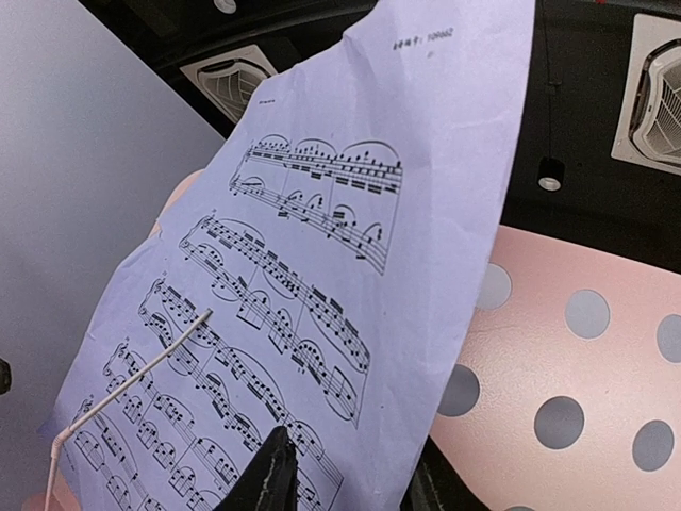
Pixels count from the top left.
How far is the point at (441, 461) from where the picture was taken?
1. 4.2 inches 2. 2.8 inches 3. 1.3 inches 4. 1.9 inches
2. 2.8 inches
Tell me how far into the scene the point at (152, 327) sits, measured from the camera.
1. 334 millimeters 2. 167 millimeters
2. 167 millimeters
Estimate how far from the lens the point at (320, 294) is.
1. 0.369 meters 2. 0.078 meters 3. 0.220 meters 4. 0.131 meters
4. 0.131 meters
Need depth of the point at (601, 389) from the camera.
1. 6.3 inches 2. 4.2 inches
2. 4.2 inches
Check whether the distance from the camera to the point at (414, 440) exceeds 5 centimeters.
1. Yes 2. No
1. Yes
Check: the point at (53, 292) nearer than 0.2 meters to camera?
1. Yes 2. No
2. No
